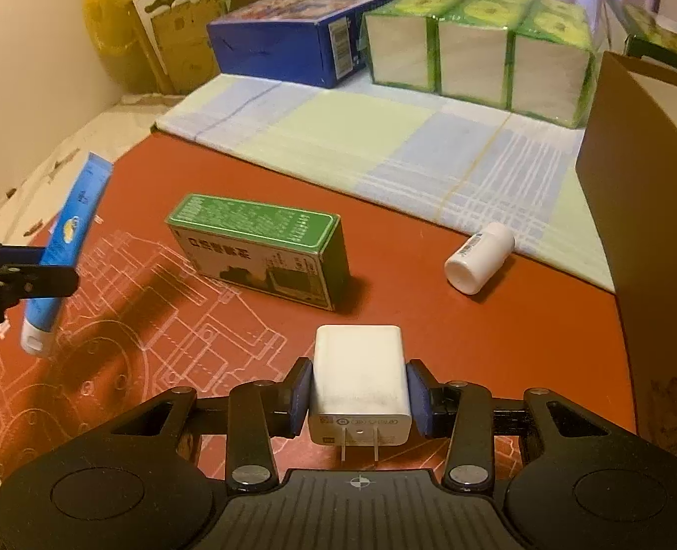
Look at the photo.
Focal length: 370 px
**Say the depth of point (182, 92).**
1.189 m.

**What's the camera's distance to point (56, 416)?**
0.202 m.

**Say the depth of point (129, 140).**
1.045 m.

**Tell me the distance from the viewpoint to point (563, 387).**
0.173 m.

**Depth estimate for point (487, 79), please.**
0.323 m.

